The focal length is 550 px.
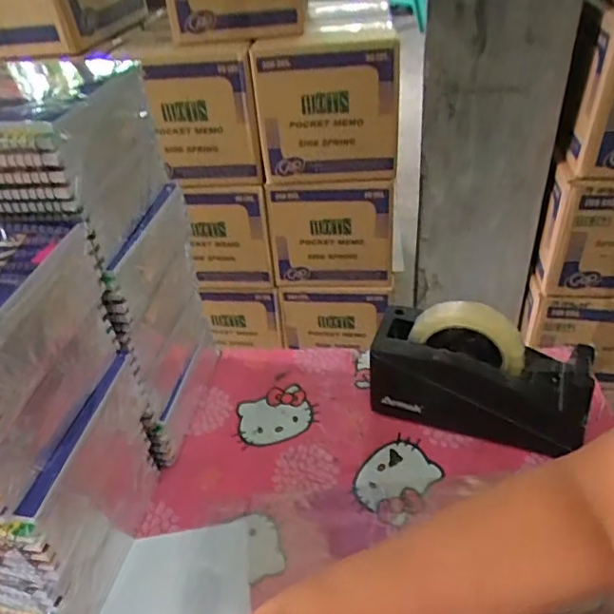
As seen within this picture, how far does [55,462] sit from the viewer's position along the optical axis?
0.364 meters

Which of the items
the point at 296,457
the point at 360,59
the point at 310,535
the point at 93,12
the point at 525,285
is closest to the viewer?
the point at 310,535

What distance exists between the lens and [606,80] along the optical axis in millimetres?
1015

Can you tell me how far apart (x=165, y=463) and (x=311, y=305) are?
95.9 centimetres

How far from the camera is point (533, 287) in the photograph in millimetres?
1344

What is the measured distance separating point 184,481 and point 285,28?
1104mm

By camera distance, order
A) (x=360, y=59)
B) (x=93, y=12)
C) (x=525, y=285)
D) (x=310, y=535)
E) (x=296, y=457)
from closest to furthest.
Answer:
(x=310, y=535), (x=296, y=457), (x=360, y=59), (x=93, y=12), (x=525, y=285)

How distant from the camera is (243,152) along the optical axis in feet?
4.127

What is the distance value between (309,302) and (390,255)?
0.248m

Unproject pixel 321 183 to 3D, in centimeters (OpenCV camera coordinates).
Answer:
(3.4, -28.4, 127.0)

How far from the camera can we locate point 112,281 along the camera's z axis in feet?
1.385

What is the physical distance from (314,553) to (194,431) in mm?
191

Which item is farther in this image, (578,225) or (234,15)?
(234,15)

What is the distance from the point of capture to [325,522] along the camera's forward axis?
1.621 ft

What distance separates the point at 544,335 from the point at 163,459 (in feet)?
3.668

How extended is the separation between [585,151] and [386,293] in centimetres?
56.1

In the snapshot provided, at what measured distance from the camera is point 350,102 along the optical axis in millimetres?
1160

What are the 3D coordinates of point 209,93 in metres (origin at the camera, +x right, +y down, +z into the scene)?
(-0.209, -0.458, 1.185)

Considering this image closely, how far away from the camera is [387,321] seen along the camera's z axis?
1.817 feet

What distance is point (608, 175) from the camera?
1123 mm

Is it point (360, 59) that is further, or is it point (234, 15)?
point (234, 15)

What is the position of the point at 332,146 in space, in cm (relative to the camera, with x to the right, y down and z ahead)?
(5.6, -35.8, 123.2)
